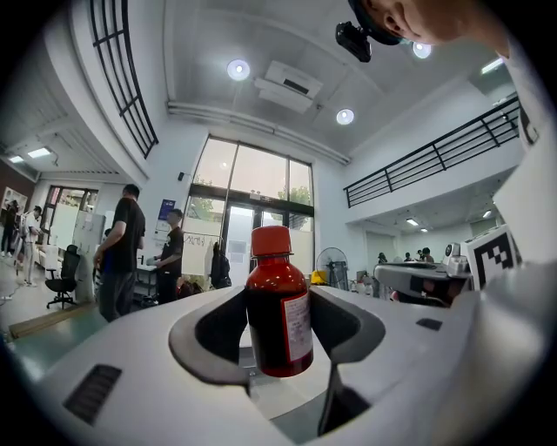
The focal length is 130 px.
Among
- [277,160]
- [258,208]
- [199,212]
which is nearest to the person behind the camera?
[199,212]

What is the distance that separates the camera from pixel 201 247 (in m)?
2.605

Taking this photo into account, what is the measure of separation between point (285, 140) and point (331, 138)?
2.070 meters

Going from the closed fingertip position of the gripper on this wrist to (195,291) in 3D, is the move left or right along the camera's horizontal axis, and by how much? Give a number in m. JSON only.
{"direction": "left", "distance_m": 1.680}

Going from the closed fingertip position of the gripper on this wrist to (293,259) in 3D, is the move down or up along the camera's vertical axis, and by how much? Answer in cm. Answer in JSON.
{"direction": "down", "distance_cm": 96.8}

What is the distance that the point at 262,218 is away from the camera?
136.02 inches

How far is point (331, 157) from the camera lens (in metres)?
4.416

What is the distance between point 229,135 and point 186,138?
1.257 m

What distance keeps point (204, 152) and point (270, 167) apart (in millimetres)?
2006

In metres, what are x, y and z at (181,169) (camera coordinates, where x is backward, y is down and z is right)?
(-2.534, -1.233, -2.222)

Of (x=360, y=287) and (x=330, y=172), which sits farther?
(x=330, y=172)

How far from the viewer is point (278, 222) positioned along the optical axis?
361.4 cm

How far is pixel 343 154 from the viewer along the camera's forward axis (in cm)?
464.4

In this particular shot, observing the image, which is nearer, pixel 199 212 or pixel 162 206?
pixel 162 206

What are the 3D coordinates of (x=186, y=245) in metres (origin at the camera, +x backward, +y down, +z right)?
(-2.481, 0.492, -1.947)

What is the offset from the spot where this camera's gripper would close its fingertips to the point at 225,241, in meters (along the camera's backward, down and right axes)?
(-2.848, 0.403, -1.217)

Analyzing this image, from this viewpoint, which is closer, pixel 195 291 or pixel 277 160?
pixel 195 291

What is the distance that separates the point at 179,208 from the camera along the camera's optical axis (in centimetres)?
239.7

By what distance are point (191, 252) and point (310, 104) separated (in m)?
4.911

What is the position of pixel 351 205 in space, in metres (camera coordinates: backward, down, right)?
(-4.279, -0.614, 2.628)

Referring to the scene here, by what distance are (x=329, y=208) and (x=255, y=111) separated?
13.275 ft

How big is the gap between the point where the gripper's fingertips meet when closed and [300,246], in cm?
372.6

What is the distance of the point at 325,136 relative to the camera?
14.508ft

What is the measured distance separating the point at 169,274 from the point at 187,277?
0.551 metres

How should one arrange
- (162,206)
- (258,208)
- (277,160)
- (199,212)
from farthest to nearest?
1. (277,160)
2. (258,208)
3. (199,212)
4. (162,206)

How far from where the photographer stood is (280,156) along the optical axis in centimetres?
420.7

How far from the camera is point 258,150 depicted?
12.817 ft
